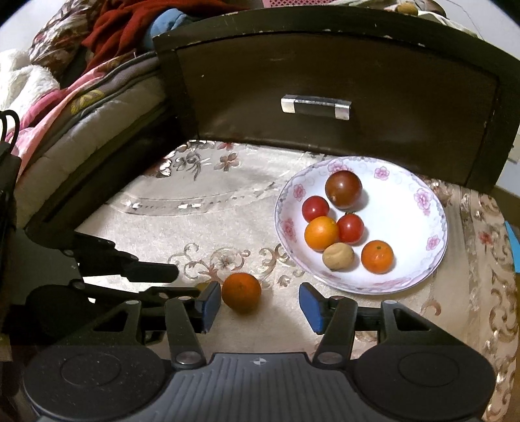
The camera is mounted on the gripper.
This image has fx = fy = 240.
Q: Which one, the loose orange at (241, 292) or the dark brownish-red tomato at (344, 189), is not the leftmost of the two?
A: the dark brownish-red tomato
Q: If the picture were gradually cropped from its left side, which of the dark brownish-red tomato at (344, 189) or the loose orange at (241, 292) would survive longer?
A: the dark brownish-red tomato
